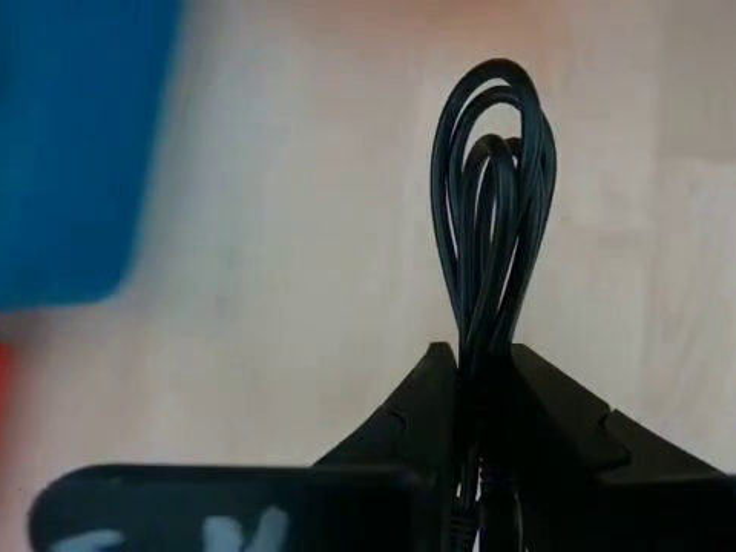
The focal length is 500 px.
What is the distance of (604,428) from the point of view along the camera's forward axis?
64 mm

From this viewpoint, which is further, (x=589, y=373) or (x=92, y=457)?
(x=92, y=457)

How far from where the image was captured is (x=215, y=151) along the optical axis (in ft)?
0.689

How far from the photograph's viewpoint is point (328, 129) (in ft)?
0.669

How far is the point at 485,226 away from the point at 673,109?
145 millimetres

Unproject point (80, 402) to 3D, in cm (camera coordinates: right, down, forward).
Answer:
(-11.1, 4.9, 20.3)

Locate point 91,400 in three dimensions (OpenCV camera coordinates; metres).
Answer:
(-0.106, 0.049, 0.202)

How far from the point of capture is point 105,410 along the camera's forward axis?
0.201m

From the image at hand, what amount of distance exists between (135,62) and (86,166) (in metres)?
0.049

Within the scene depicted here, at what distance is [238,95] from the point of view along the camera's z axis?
0.695 feet

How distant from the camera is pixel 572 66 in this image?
0.192 metres

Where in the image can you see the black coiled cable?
(494, 169)

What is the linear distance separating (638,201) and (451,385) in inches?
5.57

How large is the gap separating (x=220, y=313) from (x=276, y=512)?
0.560 feet

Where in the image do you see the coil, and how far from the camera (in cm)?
(483, 331), 9.1 cm

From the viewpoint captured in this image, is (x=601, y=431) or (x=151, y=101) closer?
(x=601, y=431)

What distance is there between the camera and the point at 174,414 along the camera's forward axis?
0.197 m

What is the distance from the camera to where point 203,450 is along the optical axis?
19.3 cm
